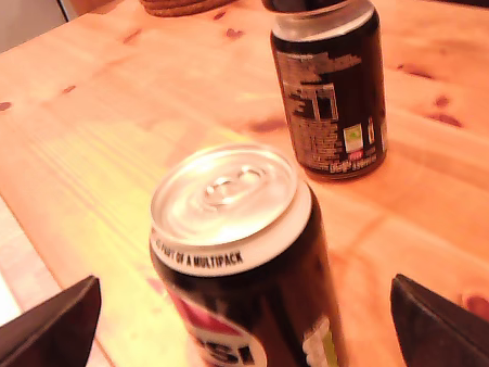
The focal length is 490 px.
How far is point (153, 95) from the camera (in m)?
0.514
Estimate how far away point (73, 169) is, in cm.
43.4
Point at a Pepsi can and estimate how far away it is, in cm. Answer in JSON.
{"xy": [239, 250], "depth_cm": 15.2}
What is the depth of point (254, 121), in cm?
42.5
